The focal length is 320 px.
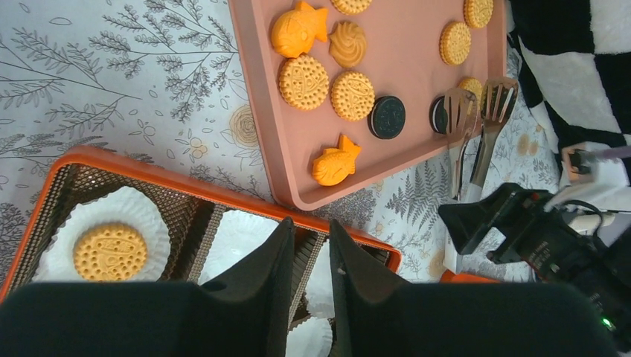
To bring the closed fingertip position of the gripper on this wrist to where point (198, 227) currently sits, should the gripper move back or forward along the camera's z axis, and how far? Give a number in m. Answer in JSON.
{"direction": "forward", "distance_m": 0.112}

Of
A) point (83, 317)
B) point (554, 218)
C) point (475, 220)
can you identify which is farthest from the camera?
point (475, 220)

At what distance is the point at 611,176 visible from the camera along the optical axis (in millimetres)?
289

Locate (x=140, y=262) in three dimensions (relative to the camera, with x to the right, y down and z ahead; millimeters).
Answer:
(-143, 65, 256)

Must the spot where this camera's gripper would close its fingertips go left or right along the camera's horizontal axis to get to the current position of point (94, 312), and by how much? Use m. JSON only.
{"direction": "left", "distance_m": 0.020}

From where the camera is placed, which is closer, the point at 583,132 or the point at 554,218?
the point at 554,218

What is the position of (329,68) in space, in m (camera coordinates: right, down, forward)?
(0.012, -0.109, 0.308)

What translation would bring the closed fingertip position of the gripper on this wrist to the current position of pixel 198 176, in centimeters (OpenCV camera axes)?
(-10.3, -2.4, 13.2)

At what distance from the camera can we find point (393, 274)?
84 mm

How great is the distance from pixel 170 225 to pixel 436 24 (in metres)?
0.36

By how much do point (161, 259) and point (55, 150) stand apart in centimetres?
11.1

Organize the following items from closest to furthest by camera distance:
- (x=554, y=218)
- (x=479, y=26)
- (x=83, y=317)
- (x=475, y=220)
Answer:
1. (x=83, y=317)
2. (x=554, y=218)
3. (x=475, y=220)
4. (x=479, y=26)

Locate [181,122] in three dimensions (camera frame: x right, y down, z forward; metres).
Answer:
(-0.113, -0.050, 0.265)

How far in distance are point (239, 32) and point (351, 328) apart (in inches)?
10.39

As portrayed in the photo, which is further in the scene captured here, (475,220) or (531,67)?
(531,67)

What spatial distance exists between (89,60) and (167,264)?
168mm

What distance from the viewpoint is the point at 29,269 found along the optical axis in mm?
196

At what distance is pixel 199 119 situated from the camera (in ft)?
0.89

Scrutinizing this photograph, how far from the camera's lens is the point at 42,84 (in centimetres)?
21.6

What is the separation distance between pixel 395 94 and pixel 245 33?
0.581 feet

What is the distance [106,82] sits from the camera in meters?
0.23

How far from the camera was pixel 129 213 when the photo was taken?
0.25 meters

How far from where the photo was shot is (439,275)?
0.51 m

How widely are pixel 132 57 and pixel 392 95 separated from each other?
0.794 ft

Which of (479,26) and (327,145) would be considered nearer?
(327,145)

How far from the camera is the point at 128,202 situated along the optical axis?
9.79 inches

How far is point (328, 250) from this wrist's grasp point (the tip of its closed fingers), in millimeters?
225
